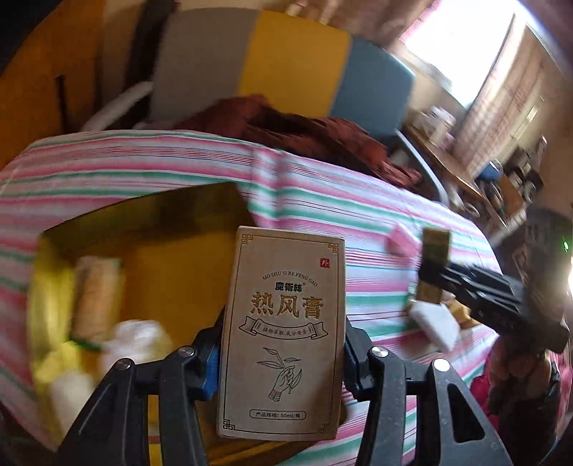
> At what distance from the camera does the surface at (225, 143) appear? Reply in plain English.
It's about 38.0 cm away.
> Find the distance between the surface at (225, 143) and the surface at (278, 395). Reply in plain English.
About 41.5 cm, straight-line.
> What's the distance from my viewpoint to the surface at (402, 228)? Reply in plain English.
That's 34.1 cm.
